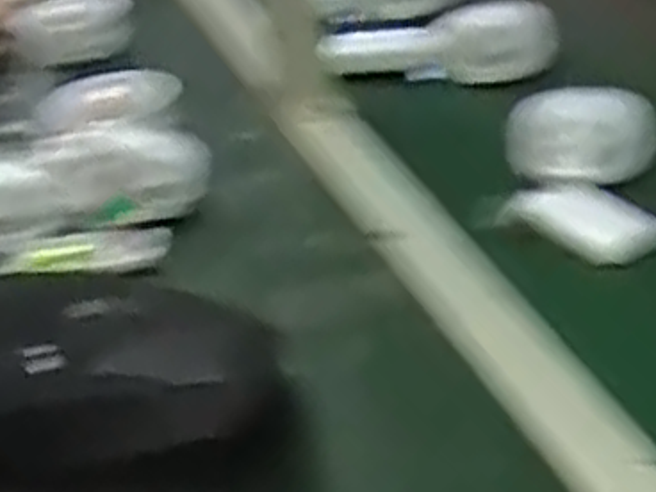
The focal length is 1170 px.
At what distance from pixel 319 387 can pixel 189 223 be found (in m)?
0.232

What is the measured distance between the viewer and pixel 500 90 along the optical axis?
1049mm

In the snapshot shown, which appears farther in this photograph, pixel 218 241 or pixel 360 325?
pixel 218 241

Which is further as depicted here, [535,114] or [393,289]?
[535,114]

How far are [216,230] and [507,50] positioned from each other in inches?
13.81

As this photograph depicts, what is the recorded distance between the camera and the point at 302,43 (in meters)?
1.041

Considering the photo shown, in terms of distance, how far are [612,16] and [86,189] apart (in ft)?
1.583

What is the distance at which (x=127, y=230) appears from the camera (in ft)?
2.650

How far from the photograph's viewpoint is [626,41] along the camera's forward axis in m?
1.005

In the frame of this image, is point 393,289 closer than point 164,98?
Yes

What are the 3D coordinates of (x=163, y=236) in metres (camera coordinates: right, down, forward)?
(-0.111, -0.006, 0.812)

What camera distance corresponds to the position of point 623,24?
1.016 meters

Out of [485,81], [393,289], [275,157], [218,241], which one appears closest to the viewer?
[393,289]

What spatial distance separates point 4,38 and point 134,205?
0.452 m

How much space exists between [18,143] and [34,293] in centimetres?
31.4

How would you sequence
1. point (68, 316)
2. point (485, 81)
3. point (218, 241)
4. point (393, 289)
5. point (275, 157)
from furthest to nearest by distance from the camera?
1. point (485, 81)
2. point (275, 157)
3. point (218, 241)
4. point (393, 289)
5. point (68, 316)

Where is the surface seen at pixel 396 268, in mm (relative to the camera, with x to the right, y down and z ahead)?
(44, 14, 738)

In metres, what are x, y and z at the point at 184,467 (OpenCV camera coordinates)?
(-0.068, 0.106, 0.563)

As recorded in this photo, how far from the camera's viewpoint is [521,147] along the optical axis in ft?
2.764

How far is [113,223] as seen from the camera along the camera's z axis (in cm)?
80.9

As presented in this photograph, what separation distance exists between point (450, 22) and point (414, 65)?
0.053 metres

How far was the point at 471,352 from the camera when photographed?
649 mm

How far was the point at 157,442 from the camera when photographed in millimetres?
560
